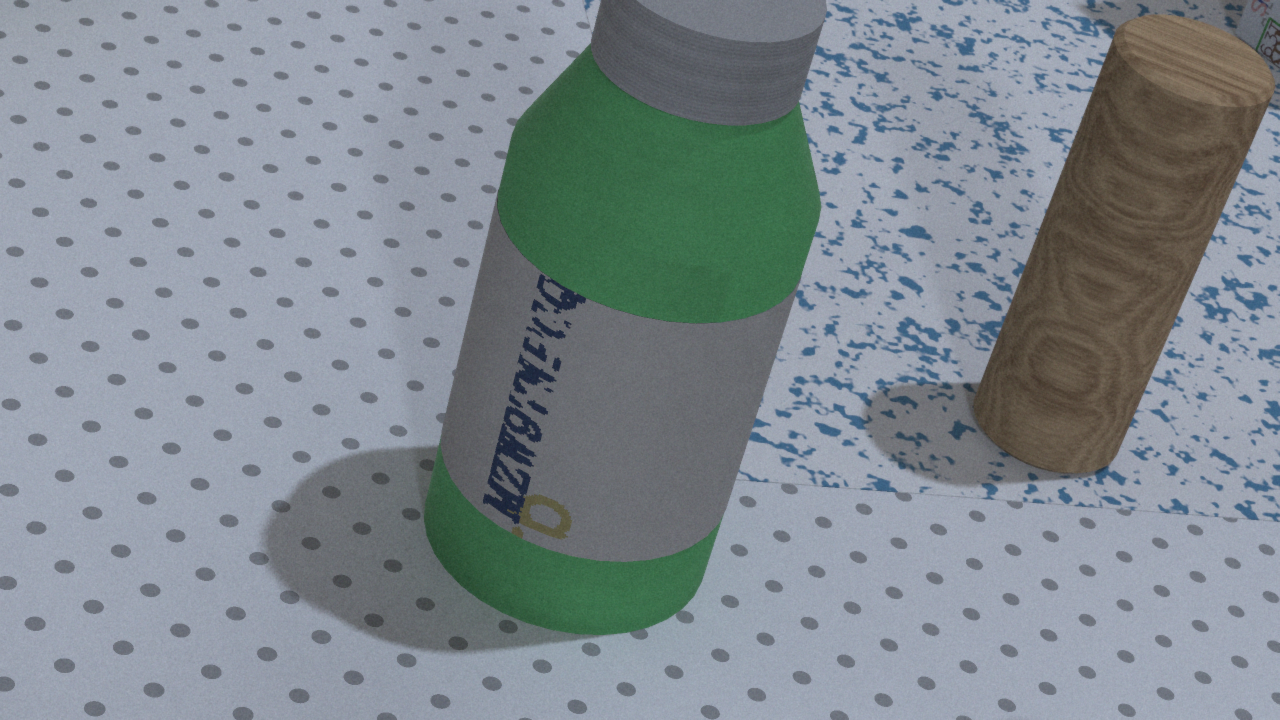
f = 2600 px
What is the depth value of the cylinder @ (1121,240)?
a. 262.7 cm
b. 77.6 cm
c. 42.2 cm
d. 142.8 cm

c

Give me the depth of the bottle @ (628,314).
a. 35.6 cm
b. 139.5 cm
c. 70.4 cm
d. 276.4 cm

a

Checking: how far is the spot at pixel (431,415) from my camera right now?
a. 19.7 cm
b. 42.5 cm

b

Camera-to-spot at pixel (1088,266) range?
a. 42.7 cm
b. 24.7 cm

a

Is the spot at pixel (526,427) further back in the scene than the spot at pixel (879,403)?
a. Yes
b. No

b

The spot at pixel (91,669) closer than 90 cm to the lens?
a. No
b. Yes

b

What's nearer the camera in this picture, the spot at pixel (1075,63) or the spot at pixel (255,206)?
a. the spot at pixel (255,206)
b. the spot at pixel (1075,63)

a

